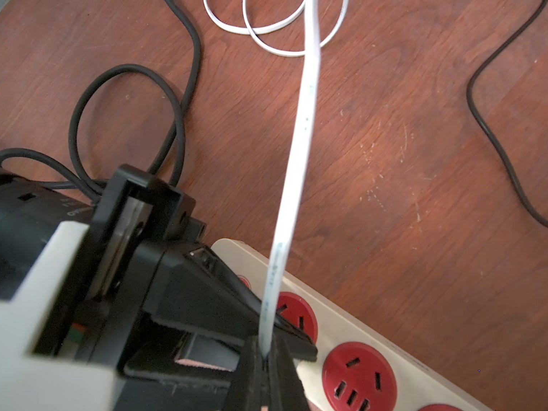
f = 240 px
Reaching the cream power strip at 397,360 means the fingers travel 68 mm right, 35 mm down and 20 mm forward.
